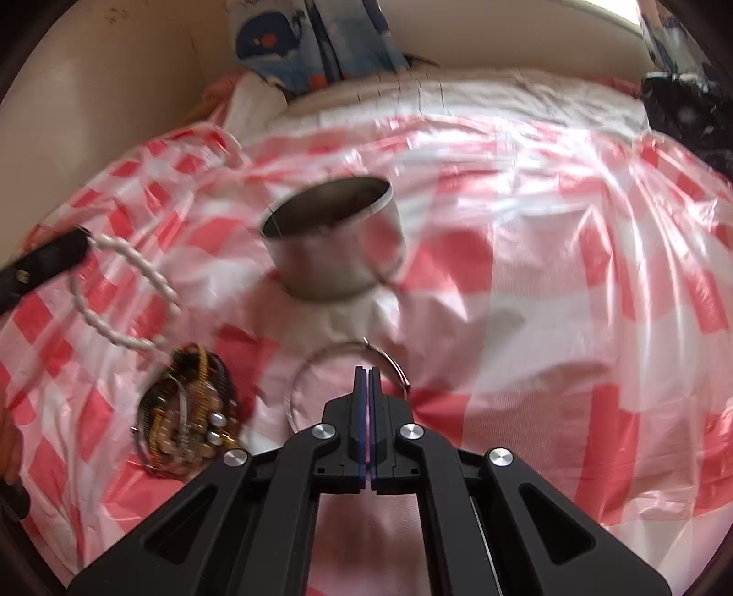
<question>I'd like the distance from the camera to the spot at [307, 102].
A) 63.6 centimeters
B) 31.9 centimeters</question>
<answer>A</answer>
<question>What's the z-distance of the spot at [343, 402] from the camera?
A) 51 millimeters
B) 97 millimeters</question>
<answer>B</answer>
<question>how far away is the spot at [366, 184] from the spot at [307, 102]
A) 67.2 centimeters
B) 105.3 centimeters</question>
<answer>A</answer>
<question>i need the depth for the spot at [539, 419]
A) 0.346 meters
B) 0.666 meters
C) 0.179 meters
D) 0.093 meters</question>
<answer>D</answer>
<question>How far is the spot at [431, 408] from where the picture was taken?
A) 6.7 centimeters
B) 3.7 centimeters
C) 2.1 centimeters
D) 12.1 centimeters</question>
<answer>D</answer>
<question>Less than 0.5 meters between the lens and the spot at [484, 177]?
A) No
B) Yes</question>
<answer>B</answer>
